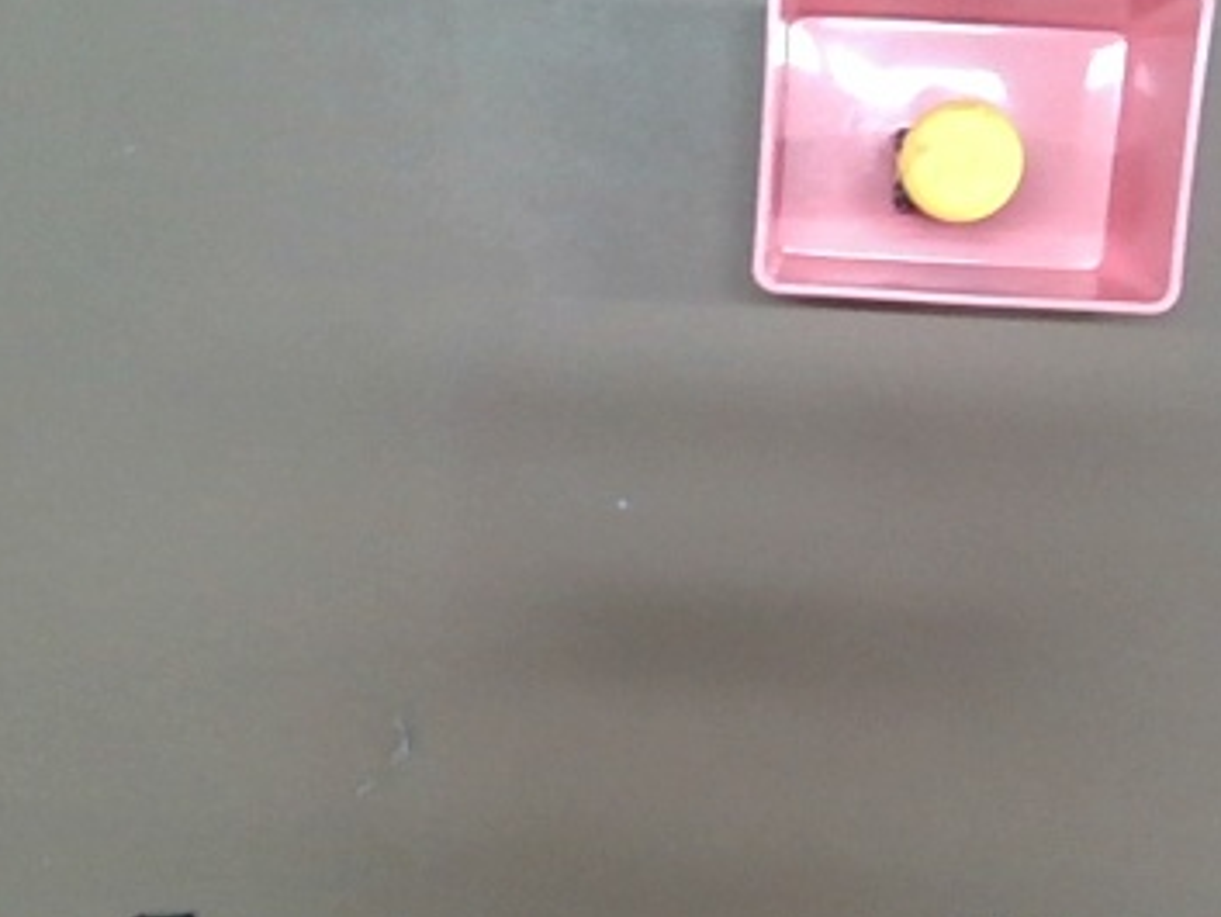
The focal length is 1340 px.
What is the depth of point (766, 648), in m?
0.557
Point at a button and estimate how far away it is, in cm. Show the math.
Position in the image: (963, 157)
Endpoints: (902, 192), (1020, 133)
Span in the image = √((1020 - 902)² + (192 - 133)²) = 132 px
True span ≈ 4.1 cm
Depth = focal length × true span / span in the image = 1340 × 4.1 / 132 = 41.6 cm
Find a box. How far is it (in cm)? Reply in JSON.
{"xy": [1163, 153], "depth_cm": 47.0}
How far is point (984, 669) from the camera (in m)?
0.557
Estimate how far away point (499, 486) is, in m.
0.546
